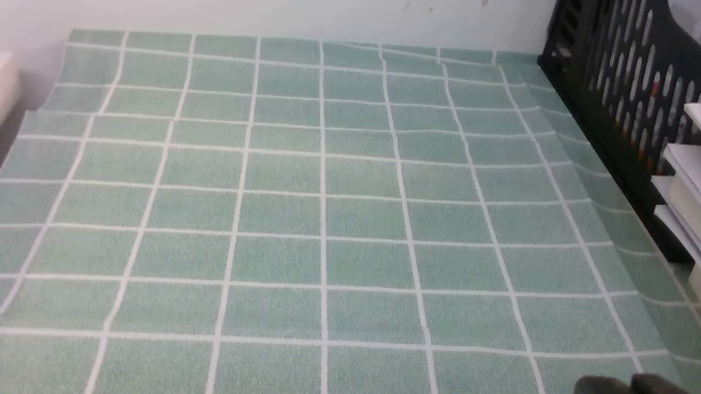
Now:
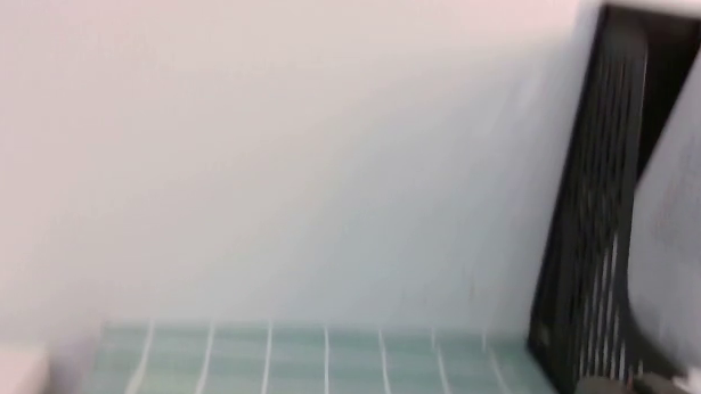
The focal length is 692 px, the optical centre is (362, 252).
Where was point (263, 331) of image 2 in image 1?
[251, 43]
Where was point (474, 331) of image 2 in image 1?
[484, 49]
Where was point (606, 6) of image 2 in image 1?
out of view
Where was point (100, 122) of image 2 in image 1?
out of view
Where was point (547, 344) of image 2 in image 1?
[565, 57]
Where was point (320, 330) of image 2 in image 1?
[315, 44]
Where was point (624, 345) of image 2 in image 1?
[653, 47]
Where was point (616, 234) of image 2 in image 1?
out of view
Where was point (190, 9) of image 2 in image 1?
out of view
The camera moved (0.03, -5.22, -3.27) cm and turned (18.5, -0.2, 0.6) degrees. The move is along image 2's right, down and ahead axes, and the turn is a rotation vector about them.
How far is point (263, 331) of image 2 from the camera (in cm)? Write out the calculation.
In image 1: (251, 43)
Lens distortion: small
Without the rotation = (251, 43) rotated by (-18.5, 0.2, -0.6) degrees = (257, 274)
Parallax in y = 274 - 331 = -57 px
Pixels from centre = 274 - 252 = 22 px
Depth = (focal length * move down - pixels from centre * move ahead) / parallax = (692 * (-5.22) - 22 * (-3.27)) / (-57) = (-3612.24 - (-71.94)) / (-57) = -3540.3 / (-57) = 62.1 cm
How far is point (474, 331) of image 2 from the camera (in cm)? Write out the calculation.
In image 1: (484, 49)
Lens distortion: small
Without the rotation = (484, 49) rotated by (-18.5, 0.2, -0.6) degrees = (481, 277)
Parallax in y = 277 - 331 = -54 px
Pixels from centre = 277 - 252 = 25 px
Depth = (focal length * move down - pixels from centre * move ahead) / parallax = (692 * (-5.22) - 25 * (-3.27)) / (-54) = (-3612.24 - (-81.75)) / (-54) = -3530.49 / (-54) = 65.4 cm
